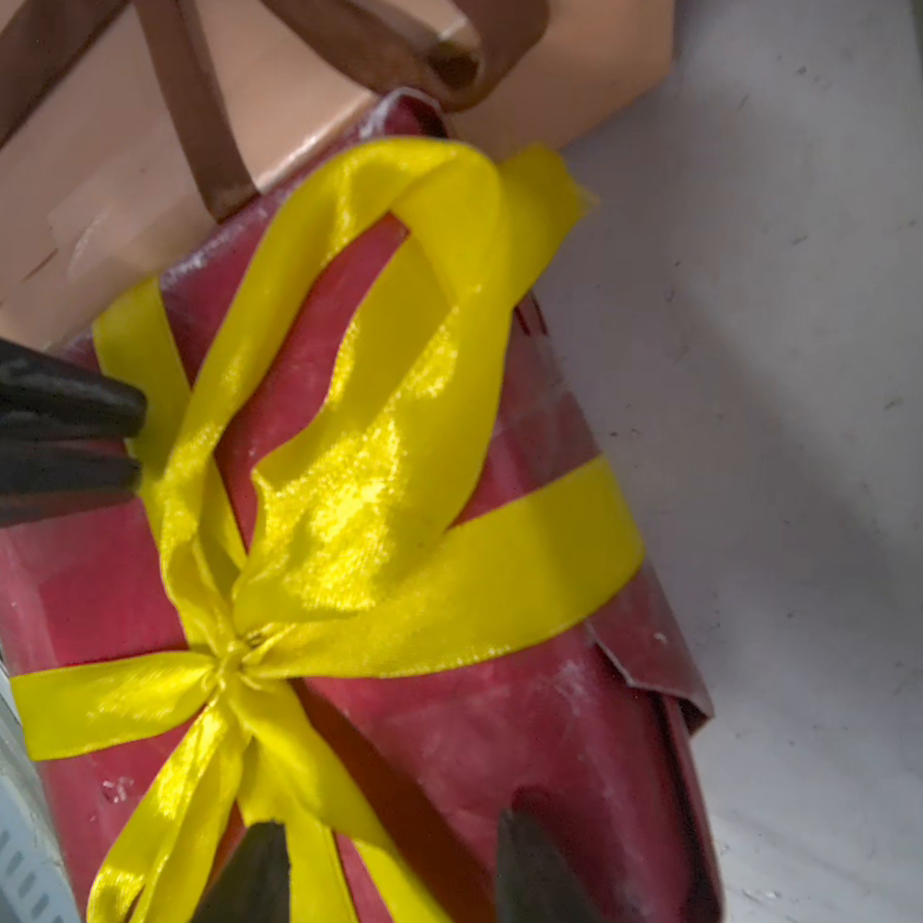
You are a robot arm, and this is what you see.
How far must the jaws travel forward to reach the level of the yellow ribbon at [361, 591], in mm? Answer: around 19 mm
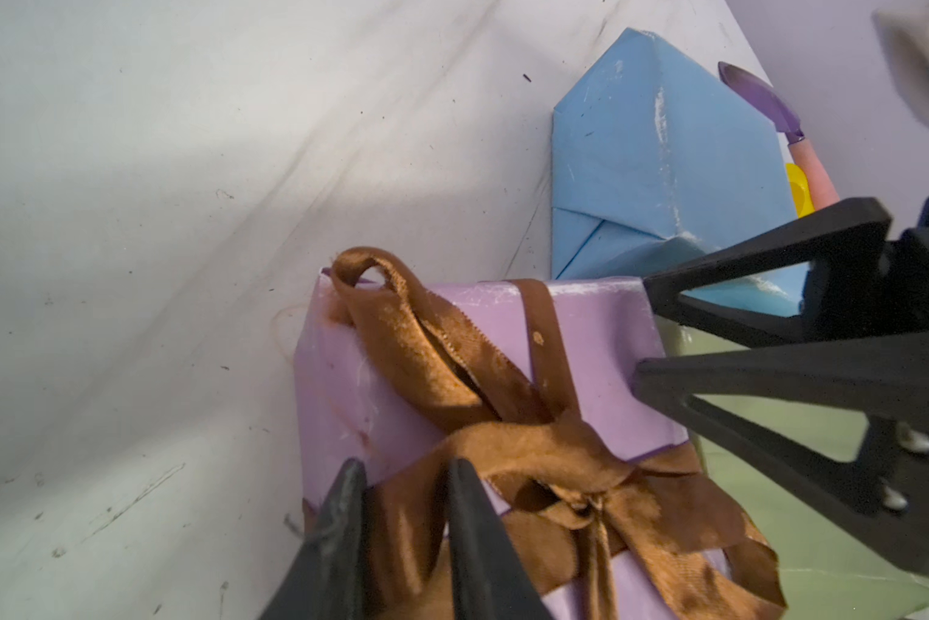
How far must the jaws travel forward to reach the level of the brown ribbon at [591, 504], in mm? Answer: around 13 mm
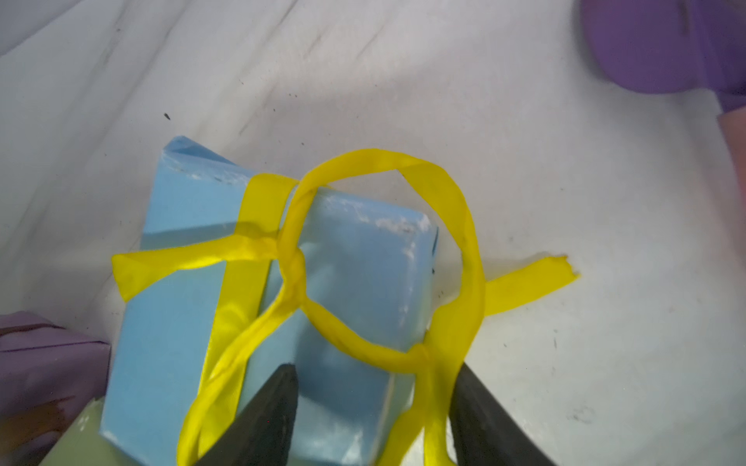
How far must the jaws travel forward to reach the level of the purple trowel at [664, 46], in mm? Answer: around 82 mm
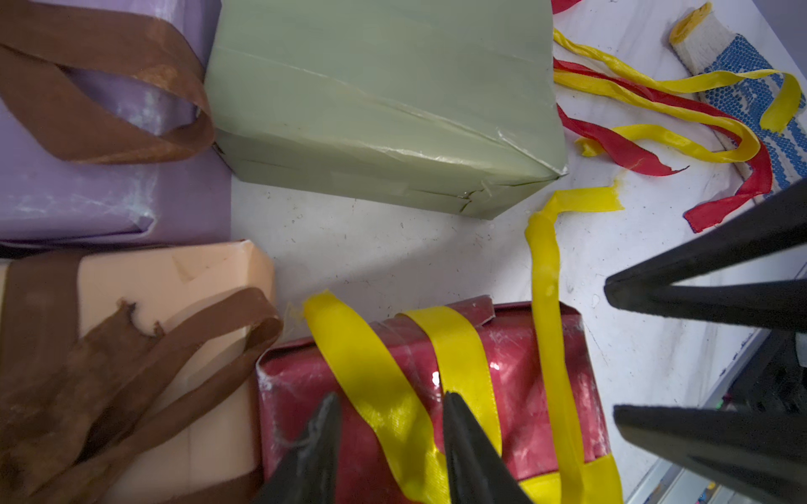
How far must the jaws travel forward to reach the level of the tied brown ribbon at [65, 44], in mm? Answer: around 46 mm
